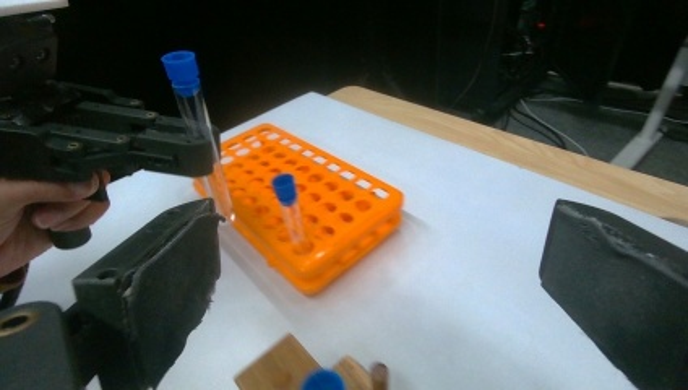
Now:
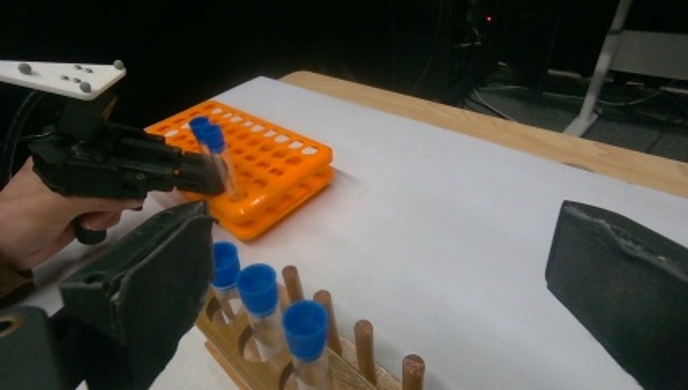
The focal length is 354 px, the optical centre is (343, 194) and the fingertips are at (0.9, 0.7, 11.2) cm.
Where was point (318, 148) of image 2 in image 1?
[389, 191]
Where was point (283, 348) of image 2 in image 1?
out of view
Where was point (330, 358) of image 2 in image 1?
out of view
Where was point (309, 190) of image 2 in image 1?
[375, 238]
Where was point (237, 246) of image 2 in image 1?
[299, 301]
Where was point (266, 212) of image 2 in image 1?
[333, 264]
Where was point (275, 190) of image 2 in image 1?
[344, 241]
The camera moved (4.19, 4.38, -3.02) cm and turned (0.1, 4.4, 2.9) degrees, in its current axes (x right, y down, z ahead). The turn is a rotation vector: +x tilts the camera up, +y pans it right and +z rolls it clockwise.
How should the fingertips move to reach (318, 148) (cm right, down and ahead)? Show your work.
Same point in image 1: (389, 191)
Lens distortion: small
Without the rotation = (389, 191) rotated by (-0.1, -4.4, -2.9) degrees = (361, 190)
Shift in x = 361 - 318 = 43 px
Pixels from centre = 361 - 343 = 18 px
Depth = (focal length · move right - pixels from centre · move ahead) / shift = (354 · 4.19 - 18 · (-3.02)) / 43 = (1483.26 - (-54.36)) / 43 = 1537.62 / 43 = 35.8 cm
Right of the camera = (x - centre x) · depth / focal length = (318 - 343) · 35.8 / 354 = -2.5 cm
Down from the camera = (y - centre y) · depth / focal length = (148 - 194) · 35.8 / 354 = -4.7 cm
From the fingertips = (right, down, depth) - fingertips = (-2.5, -4.7, 35.8) - (0.9, 0.7, 11.2) = (-3.4, -5.4, 24.6) cm
If I closed now, would that point be between the fingertips? no
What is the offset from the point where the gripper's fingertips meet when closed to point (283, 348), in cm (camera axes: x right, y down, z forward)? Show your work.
Same point in image 1: out of view, so can't triangulate
Depth ≈ 16.1 cm
Right of the camera = (x - centre x) · depth / focal length = (283 - 343) · 16.1 / 354 = -2.7 cm
Down from the camera = (y - centre y) · depth / focal length = (348 - 194) · 16.1 / 354 = 7.0 cm
From the fingertips = (right, down, depth) - fingertips = (-2.7, 7.0, 16.1) - (0.9, 0.7, 11.2) = (-3.6, 6.3, 4.9) cm
If I closed now, would that point be between the fingertips? no
